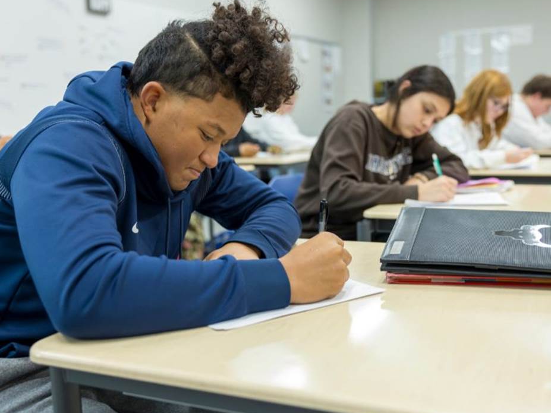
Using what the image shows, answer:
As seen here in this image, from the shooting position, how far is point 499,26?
696cm

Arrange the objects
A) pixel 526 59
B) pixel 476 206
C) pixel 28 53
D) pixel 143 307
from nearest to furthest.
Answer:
pixel 143 307
pixel 476 206
pixel 28 53
pixel 526 59

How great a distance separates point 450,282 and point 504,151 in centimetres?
206

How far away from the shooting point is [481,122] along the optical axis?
10.4 feet

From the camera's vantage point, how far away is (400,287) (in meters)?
0.98

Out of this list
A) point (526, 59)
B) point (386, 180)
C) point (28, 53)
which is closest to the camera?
point (386, 180)

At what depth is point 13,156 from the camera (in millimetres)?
885

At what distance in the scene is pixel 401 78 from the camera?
2.16 meters

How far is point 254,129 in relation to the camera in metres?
5.32

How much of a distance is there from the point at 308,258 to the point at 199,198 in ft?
1.55

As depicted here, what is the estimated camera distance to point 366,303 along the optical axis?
900 millimetres

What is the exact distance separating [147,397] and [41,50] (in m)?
3.34

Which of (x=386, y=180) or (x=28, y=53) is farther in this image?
(x=28, y=53)

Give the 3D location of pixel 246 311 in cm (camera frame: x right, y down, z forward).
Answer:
(-4, 14, 83)

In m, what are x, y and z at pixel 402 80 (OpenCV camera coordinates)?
(0.45, -0.44, 2.14)

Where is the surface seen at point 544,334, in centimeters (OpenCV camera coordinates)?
(33, 16, 74)

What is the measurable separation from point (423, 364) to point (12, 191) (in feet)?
1.91

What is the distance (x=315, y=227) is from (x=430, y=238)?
40.0 inches

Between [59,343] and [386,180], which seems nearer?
[59,343]

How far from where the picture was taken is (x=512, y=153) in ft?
9.09

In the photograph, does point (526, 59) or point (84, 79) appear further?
point (526, 59)

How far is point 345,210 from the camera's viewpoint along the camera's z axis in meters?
1.94

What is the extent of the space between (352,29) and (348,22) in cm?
10
